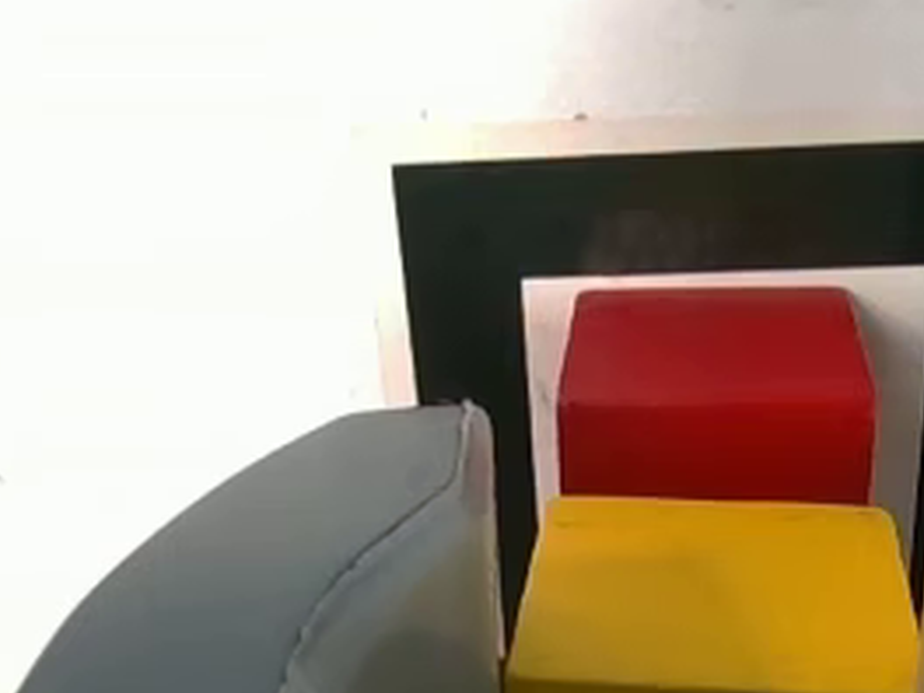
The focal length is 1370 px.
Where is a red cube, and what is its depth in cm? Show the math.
Pixel: (705, 393)
Edge pixels: (558, 397), (873, 397)
Size in the image = 873 − 558 = 315 px
Actual size ≈ 4.0 cm
Depth = focal length × actual size / size in the image = 1370 × 4.0 / 315 = 17.4 cm
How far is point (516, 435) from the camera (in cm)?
22.2
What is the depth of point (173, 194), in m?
0.208
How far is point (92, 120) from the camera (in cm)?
20.4
